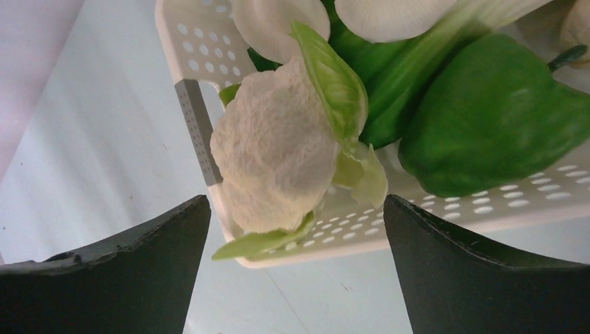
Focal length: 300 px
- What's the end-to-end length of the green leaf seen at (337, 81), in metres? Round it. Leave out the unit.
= 0.06
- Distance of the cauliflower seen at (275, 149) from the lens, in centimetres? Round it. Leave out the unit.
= 15
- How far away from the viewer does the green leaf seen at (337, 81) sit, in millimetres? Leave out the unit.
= 145
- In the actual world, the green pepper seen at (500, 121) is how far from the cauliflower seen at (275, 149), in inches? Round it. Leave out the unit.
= 4
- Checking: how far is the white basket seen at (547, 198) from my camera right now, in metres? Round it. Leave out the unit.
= 0.13
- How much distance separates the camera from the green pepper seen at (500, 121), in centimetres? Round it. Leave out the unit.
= 13
